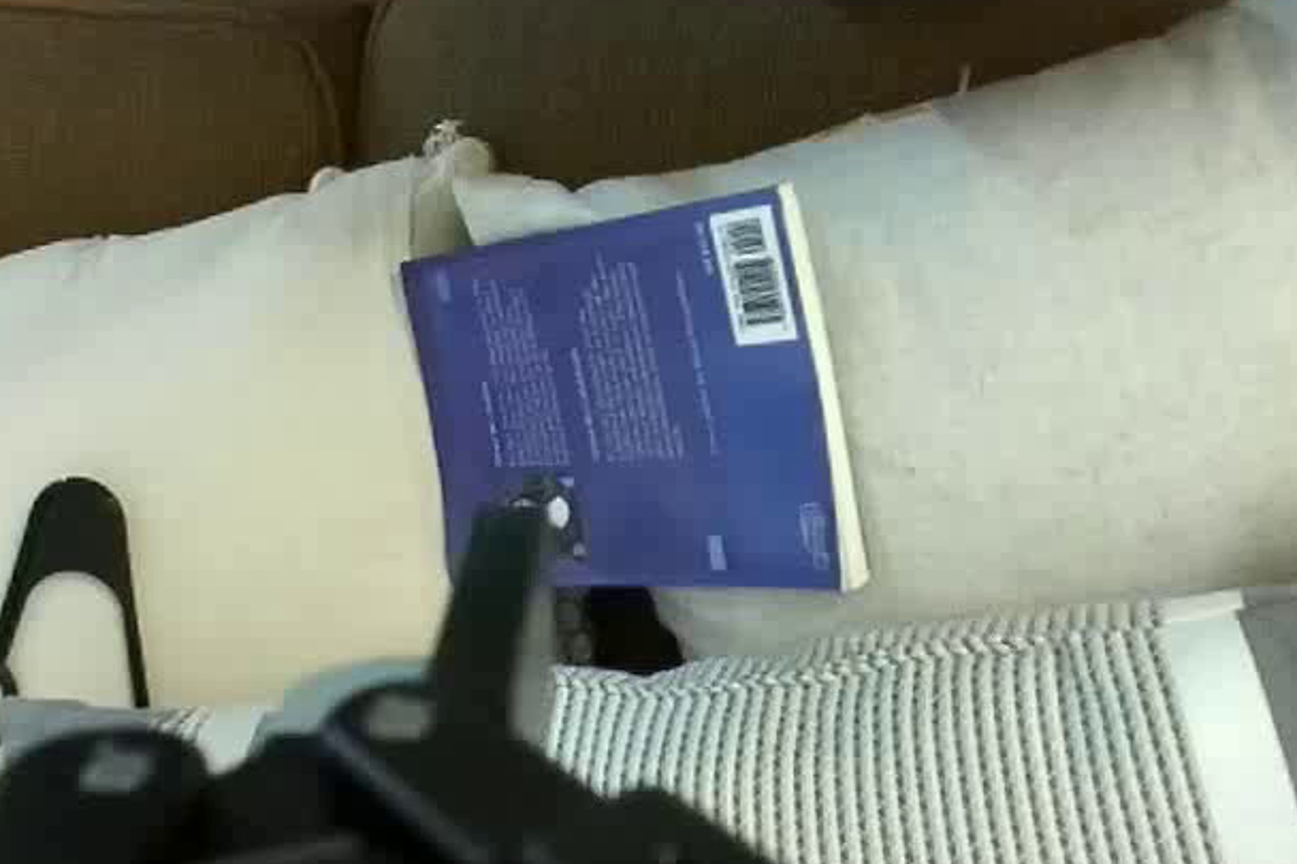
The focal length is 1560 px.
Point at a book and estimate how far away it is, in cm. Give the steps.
Location: (617, 338)
Edge pixels: (598, 222), (663, 586)
Apparent size = √((663 − 598)² + (586 − 222)²) = 370 px
Physical size ≈ 15.5 cm
Depth = focal length × physical size / apparent size = 1560 × 15.5 / 370 = 65.4 cm
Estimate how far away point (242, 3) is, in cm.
86.2
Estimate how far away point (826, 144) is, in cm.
66.3
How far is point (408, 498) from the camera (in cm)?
73.3
